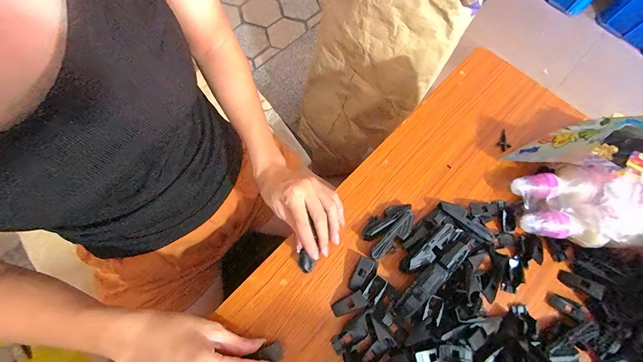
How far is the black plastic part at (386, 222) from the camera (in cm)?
35.4
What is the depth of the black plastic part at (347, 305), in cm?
32.3
